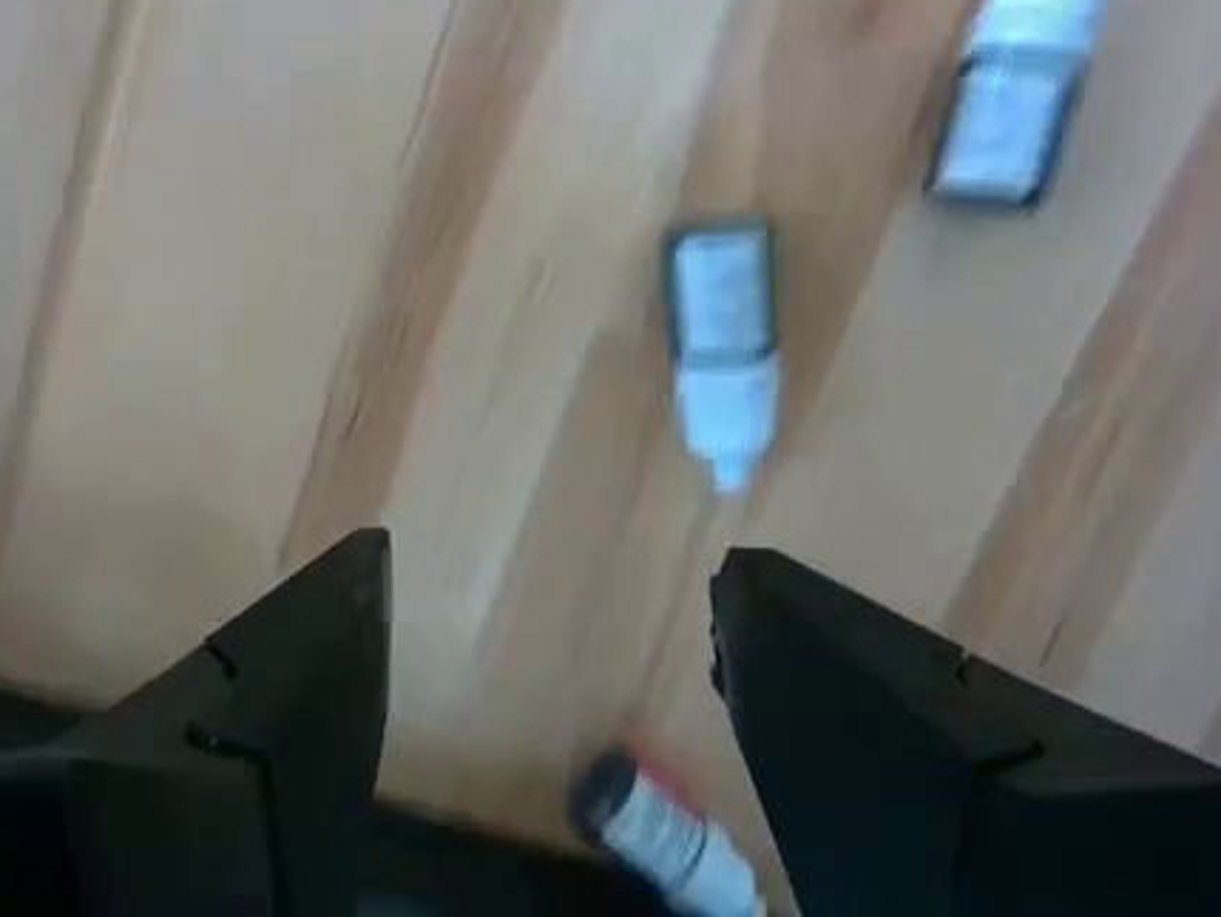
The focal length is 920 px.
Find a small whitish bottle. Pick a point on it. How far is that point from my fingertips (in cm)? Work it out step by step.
Where the fingertips would meet: at (564, 575), depth ≈ 11.0 cm
Small whitish bottle: at (1035, 26), depth ≈ 14.5 cm
Ahead = object depth − fingertip depth = 14.5 − 11.0 = 3.5 cm
Right of the fingertips ≈ 7.8 cm
Down from the fingertips ≈ -8.1 cm
Distance = √(ahead² + right² + down²) = √(3.5² + 7.8² + (-8.1)²) = 11.8 cm
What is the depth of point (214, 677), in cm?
6.9
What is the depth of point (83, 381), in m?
0.18
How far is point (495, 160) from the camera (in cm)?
16.8
